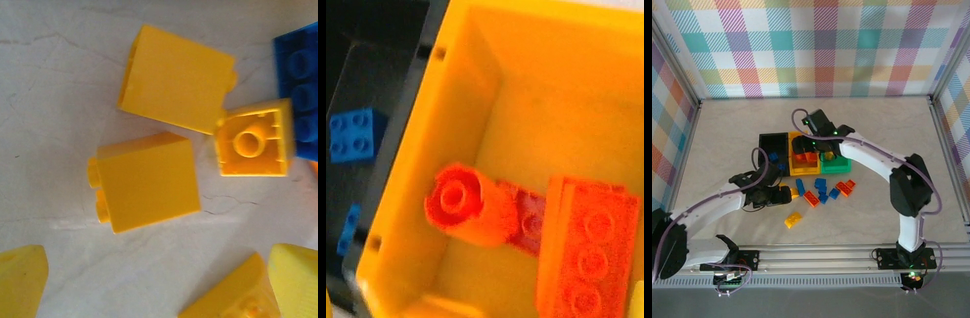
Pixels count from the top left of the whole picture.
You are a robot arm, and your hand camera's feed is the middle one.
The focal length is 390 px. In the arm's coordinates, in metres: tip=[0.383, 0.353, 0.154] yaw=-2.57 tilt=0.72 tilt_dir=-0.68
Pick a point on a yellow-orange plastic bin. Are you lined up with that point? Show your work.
Yellow-orange plastic bin: at (595, 15)
Spot straight below the gripper: (532, 273)
Error right in the picture ≈ 0.037 m
Error up in the picture ≈ 0.105 m
Picture right, in the arm's axes = (cos(yaw), sin(yaw)) = (cos(-2.57), sin(-2.57)) = (-0.841, -0.541)
Picture up, in the arm's axes = (-sin(yaw), cos(yaw)) = (0.541, -0.841)
Move = error right × picture right + error up × picture up = 0.037 × (-0.841, -0.541) + 0.105 × (0.541, -0.841) = (0.026, -0.108) m
Goal = tip + move = (0.383, 0.353) + (0.026, -0.108) = (0.409, 0.245) m
Distance to move = √(0.026² + (-0.108)²) = 0.111 m
Lined up (within 0.02 m)? 0.111 ≥ 0.02, so no
